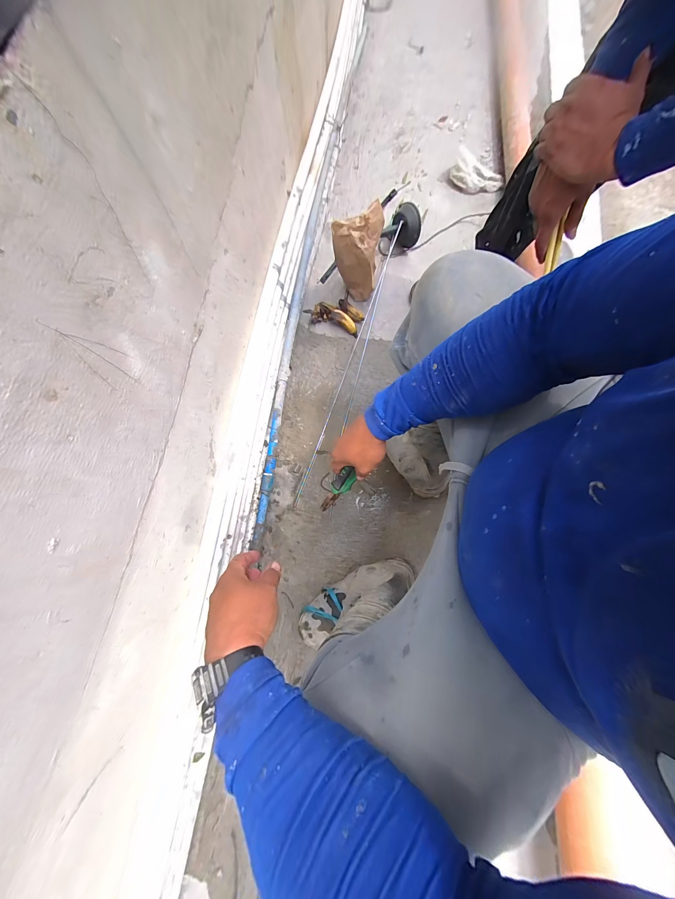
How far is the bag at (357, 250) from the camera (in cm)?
85.0
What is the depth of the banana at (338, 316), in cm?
91.2
